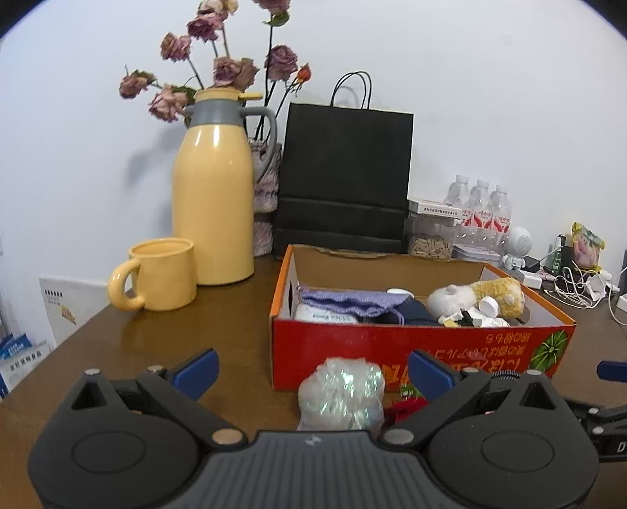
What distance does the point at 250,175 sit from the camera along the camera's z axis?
0.426 metres

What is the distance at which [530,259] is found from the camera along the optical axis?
2.163ft

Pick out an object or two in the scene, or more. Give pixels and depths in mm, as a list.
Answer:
- table (165, 345): 279 mm

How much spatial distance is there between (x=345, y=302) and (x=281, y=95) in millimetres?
544

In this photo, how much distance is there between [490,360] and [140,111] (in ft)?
2.934

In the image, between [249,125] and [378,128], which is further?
[249,125]

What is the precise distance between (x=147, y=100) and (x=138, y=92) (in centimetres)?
18.5

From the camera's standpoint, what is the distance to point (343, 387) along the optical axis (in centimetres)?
17.5

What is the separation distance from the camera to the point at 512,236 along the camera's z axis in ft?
2.018

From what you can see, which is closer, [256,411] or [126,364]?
[256,411]

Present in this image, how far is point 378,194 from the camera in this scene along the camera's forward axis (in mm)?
543

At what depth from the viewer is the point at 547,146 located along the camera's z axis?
0.566m

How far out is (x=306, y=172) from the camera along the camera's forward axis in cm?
54.1

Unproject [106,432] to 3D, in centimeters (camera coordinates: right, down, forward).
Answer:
(-5.0, 3.6, 5.0)

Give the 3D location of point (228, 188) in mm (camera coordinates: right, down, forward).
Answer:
(-126, -139, 403)

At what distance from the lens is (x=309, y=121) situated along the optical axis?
1.671 feet

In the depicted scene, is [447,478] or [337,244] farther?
[337,244]

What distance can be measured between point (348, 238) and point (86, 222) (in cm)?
78.5
